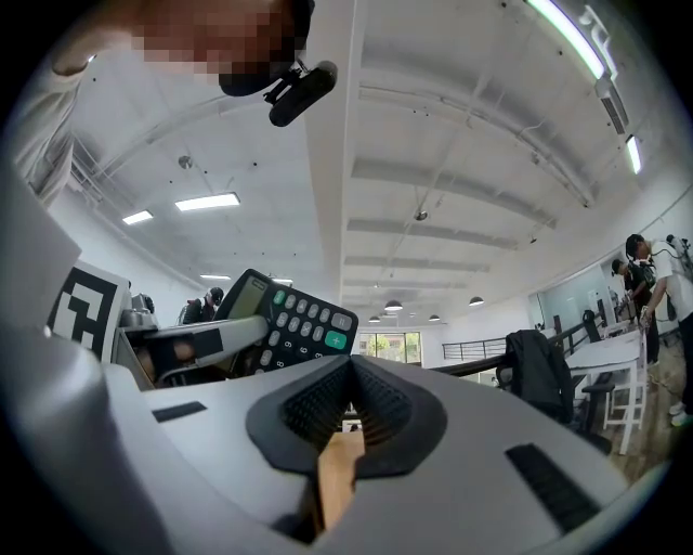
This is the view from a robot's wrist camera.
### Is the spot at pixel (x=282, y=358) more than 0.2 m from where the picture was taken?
No.

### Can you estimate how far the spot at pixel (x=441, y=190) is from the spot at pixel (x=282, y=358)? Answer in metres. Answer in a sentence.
The spot at pixel (x=441, y=190) lies at a distance from the spot at pixel (x=282, y=358) of about 3.15 m.

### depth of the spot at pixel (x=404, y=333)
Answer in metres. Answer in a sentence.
From the lens, the spot at pixel (x=404, y=333) is about 7.37 m away.

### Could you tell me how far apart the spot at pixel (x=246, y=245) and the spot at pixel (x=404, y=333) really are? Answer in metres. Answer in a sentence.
The estimated distance from the spot at pixel (x=404, y=333) to the spot at pixel (x=246, y=245) is 7.39 m.

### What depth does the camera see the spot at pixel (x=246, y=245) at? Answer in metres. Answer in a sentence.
The distance between the camera and the spot at pixel (x=246, y=245) comes out to 4.41 m.

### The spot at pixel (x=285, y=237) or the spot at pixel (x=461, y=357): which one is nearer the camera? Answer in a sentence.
Of the spot at pixel (x=285, y=237) and the spot at pixel (x=461, y=357), the camera is closer to the spot at pixel (x=285, y=237).

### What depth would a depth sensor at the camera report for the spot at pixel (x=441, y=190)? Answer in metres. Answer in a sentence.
The z-distance from the camera to the spot at pixel (x=441, y=190) is 2.38 m.

